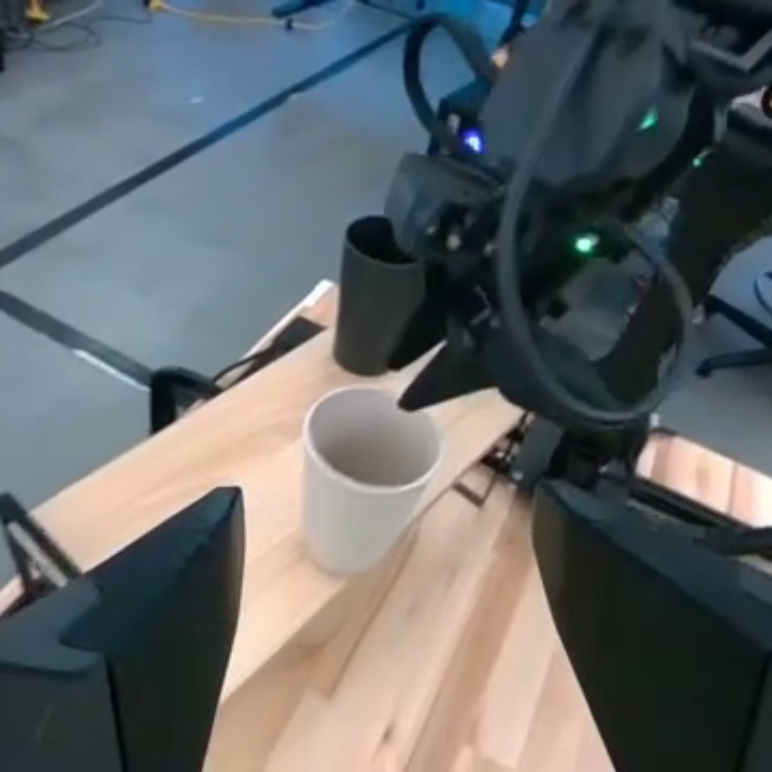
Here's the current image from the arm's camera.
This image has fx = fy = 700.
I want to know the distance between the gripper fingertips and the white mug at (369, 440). 37.0cm
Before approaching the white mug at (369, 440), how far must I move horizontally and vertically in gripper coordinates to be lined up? right by 2.2cm and down by 13.9cm
